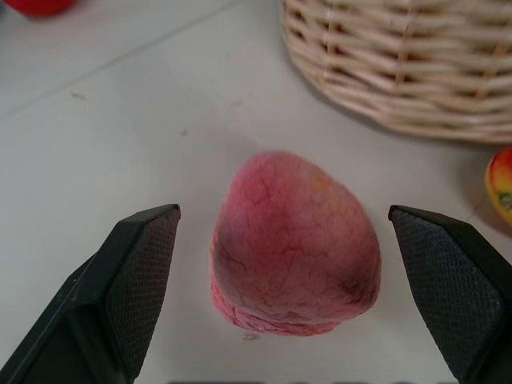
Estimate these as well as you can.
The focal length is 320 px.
1. What's the actual width across the peach? Roughly is fine.
about 5 centimetres
2. Guess how far the peach is from the lens. Roughly is fine.
about 9 centimetres
